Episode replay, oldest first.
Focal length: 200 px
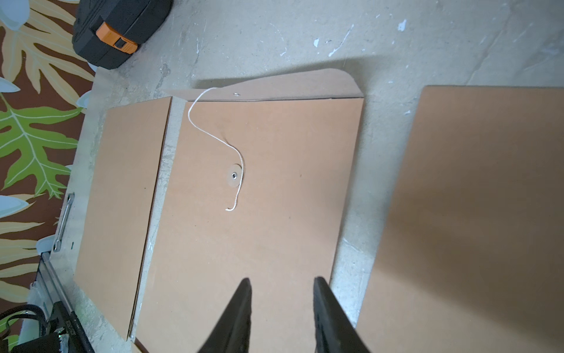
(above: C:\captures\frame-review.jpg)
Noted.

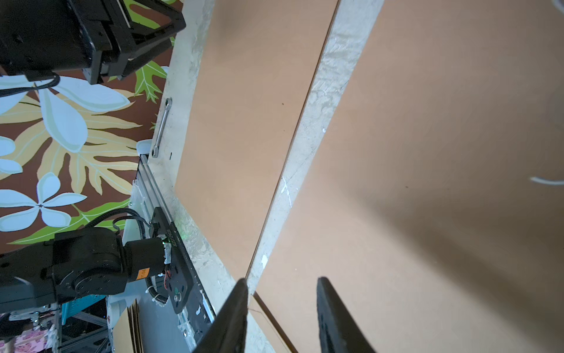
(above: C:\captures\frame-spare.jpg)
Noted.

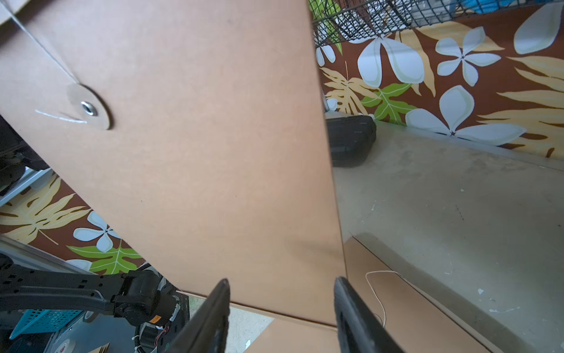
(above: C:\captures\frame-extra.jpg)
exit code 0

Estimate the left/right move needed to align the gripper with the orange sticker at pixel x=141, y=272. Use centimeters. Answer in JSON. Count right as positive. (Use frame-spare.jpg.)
{"right_cm": -23.5}
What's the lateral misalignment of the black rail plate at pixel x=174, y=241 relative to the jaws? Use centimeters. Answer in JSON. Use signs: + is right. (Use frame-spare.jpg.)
{"right_cm": -20.3}
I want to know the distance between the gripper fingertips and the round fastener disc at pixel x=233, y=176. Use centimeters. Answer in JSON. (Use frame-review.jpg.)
{"answer_cm": 14.9}
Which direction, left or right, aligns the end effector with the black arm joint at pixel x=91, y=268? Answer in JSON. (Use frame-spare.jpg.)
{"answer": "left"}
